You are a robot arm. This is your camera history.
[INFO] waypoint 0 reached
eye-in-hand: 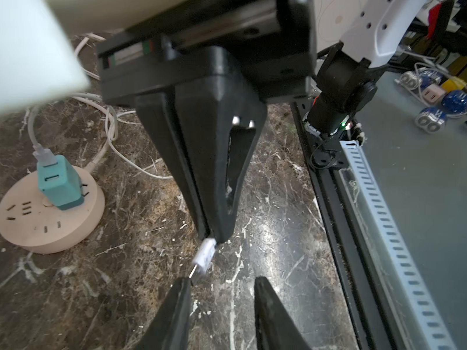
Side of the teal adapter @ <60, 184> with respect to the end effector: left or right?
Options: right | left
left
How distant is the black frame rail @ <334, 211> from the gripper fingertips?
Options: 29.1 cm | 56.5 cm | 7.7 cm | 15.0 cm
29.1 cm
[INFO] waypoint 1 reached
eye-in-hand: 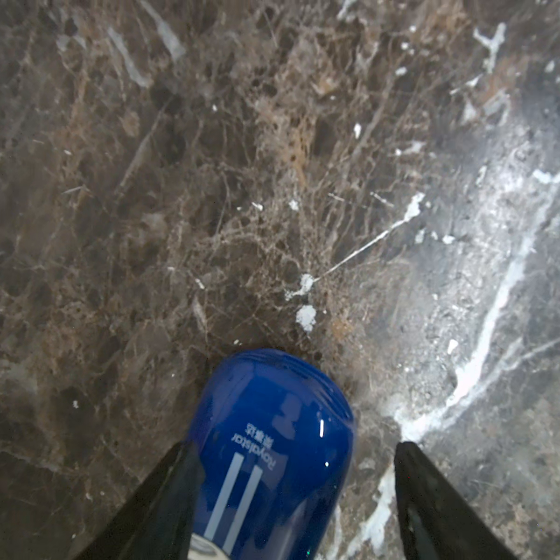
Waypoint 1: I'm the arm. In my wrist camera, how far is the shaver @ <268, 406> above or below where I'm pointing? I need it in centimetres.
0.9 cm up
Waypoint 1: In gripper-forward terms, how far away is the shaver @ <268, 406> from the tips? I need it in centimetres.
0.9 cm
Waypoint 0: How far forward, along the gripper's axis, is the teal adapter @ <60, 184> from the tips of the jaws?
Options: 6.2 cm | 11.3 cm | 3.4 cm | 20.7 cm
11.3 cm
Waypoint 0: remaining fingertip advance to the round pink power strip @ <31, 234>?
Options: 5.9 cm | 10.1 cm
10.1 cm
